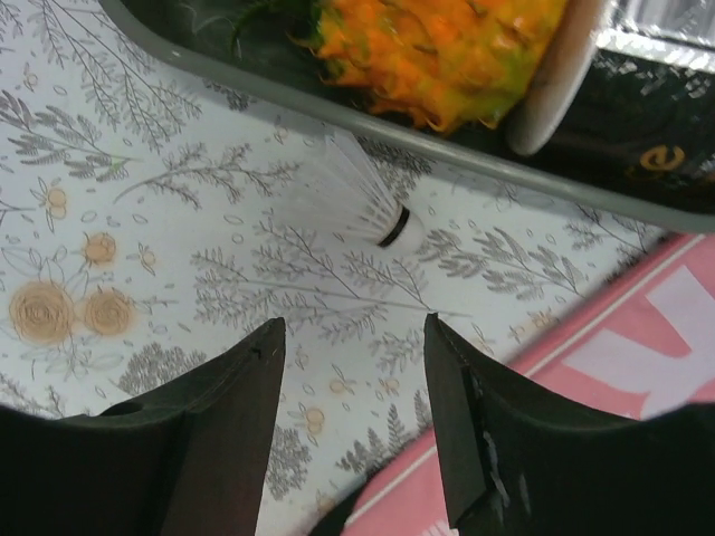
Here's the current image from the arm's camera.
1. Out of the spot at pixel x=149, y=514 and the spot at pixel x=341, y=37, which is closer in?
the spot at pixel x=149, y=514
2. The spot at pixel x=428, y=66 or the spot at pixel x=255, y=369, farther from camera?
The spot at pixel x=428, y=66 is further away.
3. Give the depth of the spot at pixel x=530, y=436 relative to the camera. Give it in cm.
I'd estimate 5.8 centimeters.
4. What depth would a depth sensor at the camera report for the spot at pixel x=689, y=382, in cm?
It's about 24.4 centimeters away.
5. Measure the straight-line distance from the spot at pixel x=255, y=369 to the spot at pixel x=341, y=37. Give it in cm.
Somewhere around 13.9 centimeters.
